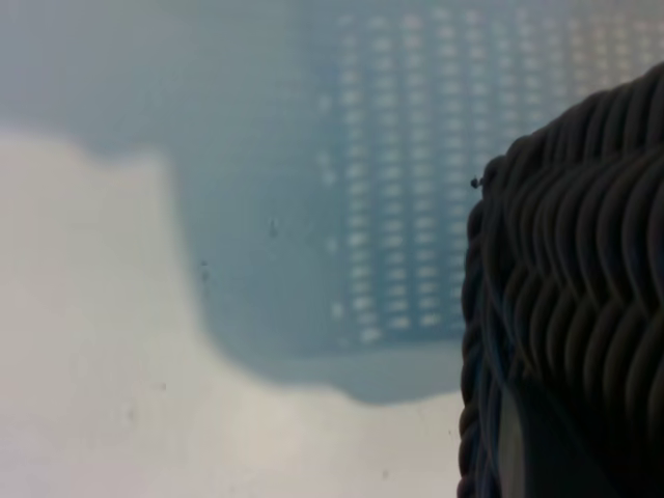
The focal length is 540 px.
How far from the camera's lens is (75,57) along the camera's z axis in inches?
6.43

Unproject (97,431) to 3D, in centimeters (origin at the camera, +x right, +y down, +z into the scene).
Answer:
(-7.9, 6.4, 17.7)

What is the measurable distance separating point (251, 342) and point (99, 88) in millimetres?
97

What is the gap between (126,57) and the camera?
0.551 ft

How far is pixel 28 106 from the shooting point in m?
0.161

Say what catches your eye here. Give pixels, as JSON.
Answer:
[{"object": "basket", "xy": [581, 301]}]

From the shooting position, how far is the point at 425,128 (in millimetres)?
204

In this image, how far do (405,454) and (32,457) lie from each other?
133mm

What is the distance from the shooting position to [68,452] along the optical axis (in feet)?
0.572

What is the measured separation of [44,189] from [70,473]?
0.301ft

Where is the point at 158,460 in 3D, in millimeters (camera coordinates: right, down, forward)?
(-61, 77, 184)

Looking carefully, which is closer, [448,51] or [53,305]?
[53,305]

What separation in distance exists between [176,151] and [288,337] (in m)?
0.076

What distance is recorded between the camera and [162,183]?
17.5 centimetres

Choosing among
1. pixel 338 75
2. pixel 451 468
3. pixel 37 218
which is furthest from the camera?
pixel 451 468

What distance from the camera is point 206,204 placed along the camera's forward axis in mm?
181

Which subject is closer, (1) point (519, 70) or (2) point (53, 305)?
(2) point (53, 305)

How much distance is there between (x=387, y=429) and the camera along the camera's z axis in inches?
8.37
